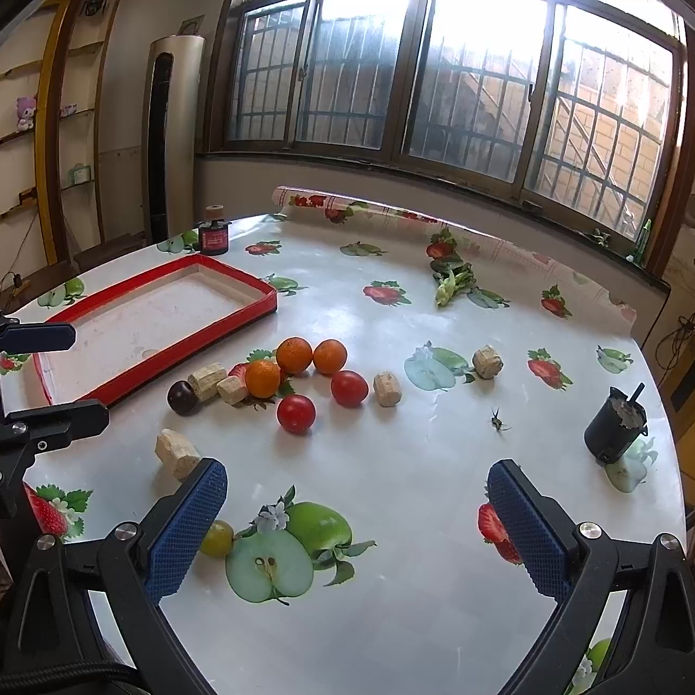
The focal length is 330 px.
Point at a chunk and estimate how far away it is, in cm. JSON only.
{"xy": [387, 389], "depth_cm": 29.9}
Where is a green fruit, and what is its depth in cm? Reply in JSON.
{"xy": [268, 565], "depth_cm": 18.1}
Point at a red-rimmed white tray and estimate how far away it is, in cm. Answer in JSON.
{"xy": [143, 324], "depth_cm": 35.1}
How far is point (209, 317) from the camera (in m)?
0.377
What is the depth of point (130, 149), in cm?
145.5
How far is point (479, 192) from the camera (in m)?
1.136
